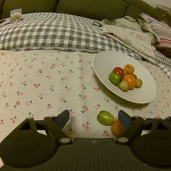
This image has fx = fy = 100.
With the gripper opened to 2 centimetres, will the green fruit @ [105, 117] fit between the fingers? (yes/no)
No
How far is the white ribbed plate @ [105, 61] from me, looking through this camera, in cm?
29.6 centimetres
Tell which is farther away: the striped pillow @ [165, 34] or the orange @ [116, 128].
The striped pillow
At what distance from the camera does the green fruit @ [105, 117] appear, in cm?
18.3 centimetres
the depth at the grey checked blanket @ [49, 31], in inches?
11.3 inches
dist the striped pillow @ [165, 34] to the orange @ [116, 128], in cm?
71.6 centimetres
